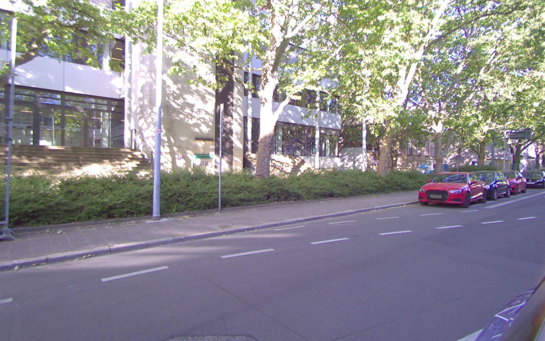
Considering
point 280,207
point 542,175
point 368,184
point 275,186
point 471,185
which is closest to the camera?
point 280,207

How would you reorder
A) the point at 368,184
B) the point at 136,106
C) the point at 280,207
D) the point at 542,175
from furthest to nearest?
the point at 542,175 > the point at 136,106 > the point at 368,184 > the point at 280,207

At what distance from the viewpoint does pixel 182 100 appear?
55.5ft

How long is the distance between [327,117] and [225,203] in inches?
1002

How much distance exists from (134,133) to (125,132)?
0.77m

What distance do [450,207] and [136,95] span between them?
16115 millimetres

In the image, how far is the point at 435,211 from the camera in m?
11.0

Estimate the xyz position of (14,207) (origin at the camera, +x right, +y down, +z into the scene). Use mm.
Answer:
(-5421, 748, 6180)

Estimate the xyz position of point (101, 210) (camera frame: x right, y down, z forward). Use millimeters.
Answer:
(-4181, 950, 7267)

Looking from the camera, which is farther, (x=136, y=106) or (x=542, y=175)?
(x=542, y=175)

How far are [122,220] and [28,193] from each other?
202cm

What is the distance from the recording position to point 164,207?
8511mm

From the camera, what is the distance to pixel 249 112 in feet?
70.0

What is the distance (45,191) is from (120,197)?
5.30 ft

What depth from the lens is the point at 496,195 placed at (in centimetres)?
1551

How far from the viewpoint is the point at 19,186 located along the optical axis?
6788 mm

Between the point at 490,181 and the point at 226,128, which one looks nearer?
the point at 490,181

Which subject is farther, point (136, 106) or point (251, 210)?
point (136, 106)

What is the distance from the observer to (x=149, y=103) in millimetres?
16216

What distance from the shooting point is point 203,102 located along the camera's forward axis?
17.8 meters

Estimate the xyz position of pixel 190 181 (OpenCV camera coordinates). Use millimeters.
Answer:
(-2717, 342, 9956)

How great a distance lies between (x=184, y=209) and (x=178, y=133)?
9.04m

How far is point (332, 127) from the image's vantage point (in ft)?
112
